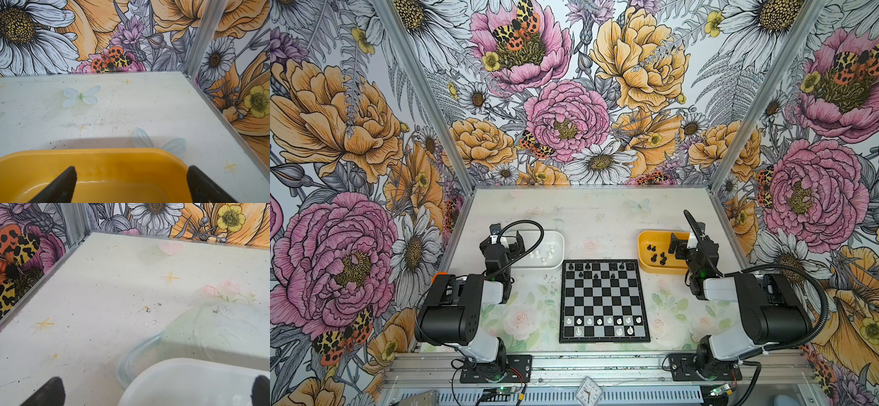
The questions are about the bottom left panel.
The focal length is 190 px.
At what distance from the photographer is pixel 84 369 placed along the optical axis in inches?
9.17

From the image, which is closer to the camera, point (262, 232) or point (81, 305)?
point (81, 305)

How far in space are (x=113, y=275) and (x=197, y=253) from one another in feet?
0.558

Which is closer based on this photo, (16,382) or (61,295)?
(16,382)

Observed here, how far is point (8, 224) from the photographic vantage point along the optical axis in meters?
0.331

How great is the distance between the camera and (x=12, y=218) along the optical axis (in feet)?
1.103

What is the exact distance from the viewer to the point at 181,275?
12.91 inches

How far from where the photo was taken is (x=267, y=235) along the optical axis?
0.381 metres

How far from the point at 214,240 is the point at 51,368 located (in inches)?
15.52

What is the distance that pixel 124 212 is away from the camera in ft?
1.472

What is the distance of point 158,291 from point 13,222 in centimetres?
26.5

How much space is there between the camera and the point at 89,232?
503 mm

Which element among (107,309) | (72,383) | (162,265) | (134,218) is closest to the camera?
(72,383)

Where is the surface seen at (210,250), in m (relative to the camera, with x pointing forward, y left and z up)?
(0.373, -0.157, 0.105)

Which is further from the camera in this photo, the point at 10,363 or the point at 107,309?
the point at 107,309

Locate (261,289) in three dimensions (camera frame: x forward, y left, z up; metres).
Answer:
(0.290, -0.205, 0.023)

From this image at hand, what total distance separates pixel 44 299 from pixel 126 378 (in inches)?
6.92

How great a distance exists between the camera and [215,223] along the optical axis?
400 mm

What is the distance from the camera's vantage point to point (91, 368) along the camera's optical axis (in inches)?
9.16

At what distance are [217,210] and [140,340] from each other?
313 mm

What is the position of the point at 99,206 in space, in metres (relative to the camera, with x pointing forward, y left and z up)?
(0.459, 0.085, 0.221)

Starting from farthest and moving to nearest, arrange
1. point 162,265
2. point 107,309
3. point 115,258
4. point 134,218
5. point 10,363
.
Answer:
point 134,218, point 115,258, point 162,265, point 107,309, point 10,363

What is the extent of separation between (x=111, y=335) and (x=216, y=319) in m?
0.142
